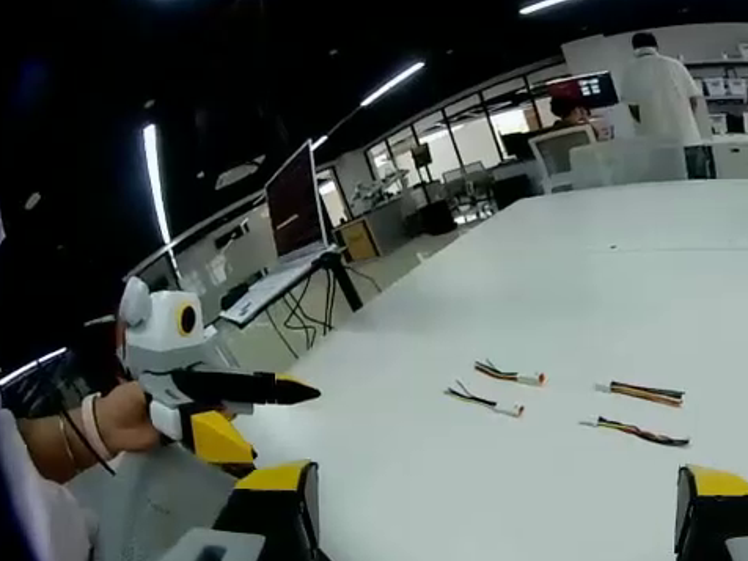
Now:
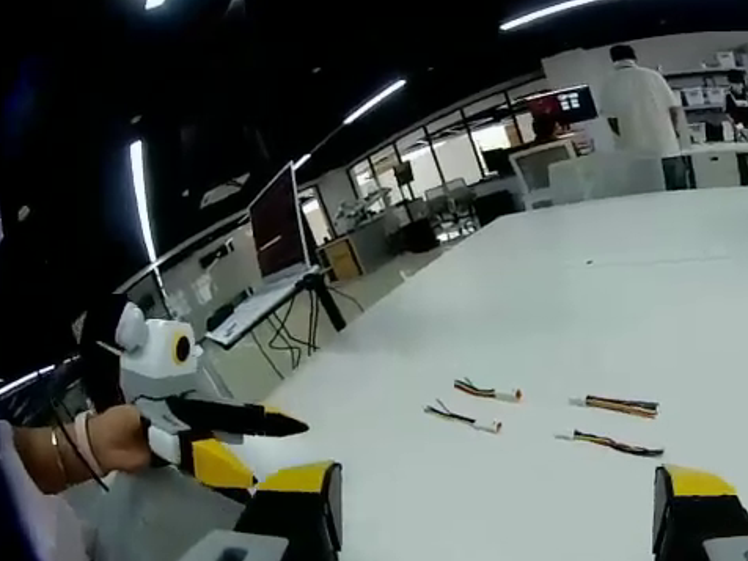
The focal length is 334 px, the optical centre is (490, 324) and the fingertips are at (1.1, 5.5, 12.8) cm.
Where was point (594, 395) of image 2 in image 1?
[619, 381]
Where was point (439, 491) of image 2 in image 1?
[457, 476]
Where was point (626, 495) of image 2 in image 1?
[649, 486]
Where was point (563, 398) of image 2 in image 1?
[587, 383]
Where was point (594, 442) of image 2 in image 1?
[619, 429]
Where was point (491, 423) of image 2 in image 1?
[512, 407]
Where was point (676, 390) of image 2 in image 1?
[698, 378]
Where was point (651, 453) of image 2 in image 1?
[676, 443]
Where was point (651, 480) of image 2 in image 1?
[674, 480]
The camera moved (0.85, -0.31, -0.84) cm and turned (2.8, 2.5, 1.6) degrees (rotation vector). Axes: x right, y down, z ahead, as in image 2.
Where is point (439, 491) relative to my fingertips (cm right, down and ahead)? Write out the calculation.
Same point in image 1: (457, 476)
Lens distortion: too large to triangulate
Depth by eye ≈ 25.8 cm
Right of the camera ≈ -4.4 cm
Down from the camera ≈ 14.3 cm
Offset = (right, down, depth) - fingertips = (-4.4, 14.3, 25.8) - (1.1, 5.5, 12.8) = (-5.5, 8.8, 13.0) cm
Between the fingers? no
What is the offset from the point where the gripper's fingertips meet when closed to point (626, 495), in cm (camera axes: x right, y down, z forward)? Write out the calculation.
Same point in image 1: (649, 486)
Lens distortion: too large to triangulate
Depth by eye ≈ 20.1 cm
Right of the camera ≈ 9.7 cm
Down from the camera ≈ 12.2 cm
Offset = (right, down, depth) - fingertips = (9.7, 12.2, 20.1) - (1.1, 5.5, 12.8) = (8.6, 6.7, 7.3) cm
Between the fingers? no
